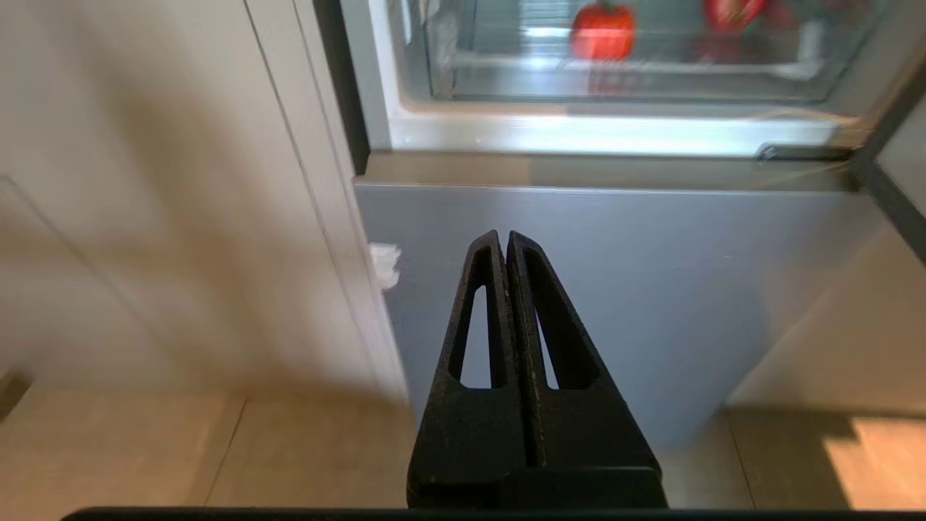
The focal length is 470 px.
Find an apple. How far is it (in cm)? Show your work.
Location: (602, 32)
Edge pixels: (572, 28), (634, 36)
Apparent size = √((634 - 572)² + (36 - 28)²) = 63 px
Physical size ≈ 7.2 cm
Distance = focal length × physical size / apparent size = 470 × 7.2 / 63 = 53.7 cm
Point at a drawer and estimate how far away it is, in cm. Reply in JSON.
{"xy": [629, 71], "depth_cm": 54.7}
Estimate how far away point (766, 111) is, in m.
0.527
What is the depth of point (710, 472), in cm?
103.9
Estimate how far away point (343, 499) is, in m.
1.026
